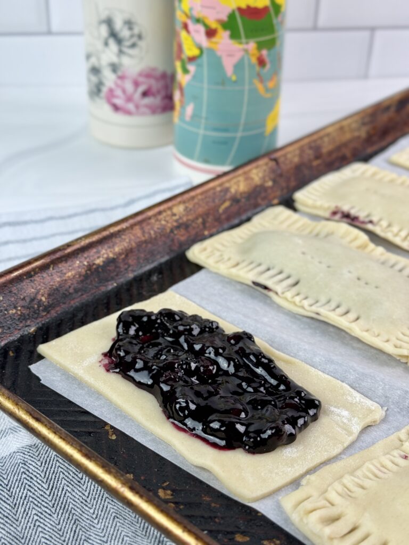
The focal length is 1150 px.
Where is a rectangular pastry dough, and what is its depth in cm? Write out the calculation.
Location: (194, 449)
Edges: (38, 348), (343, 446)
Apparent size = sqrt((343 - 38)^2 + (446 - 348)^2) = 320 px
Real size: about 12.0 cm
Depth = focal length * real size / apparent size = 1150 * 12.0 / 320 = 43.1 cm
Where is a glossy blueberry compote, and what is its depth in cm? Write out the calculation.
Location: (210, 380)
Edges: (117, 330), (302, 429)
Apparent size = sqrt((302 - 117)^2 + (429 - 330)^2) = 210 px
Real size: about 7.8 cm
Depth = focal length * real size / apparent size = 1150 * 7.8 / 210 = 42.7 cm
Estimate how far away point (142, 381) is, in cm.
43.3
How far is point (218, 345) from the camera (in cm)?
43.6
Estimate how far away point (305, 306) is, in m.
0.476
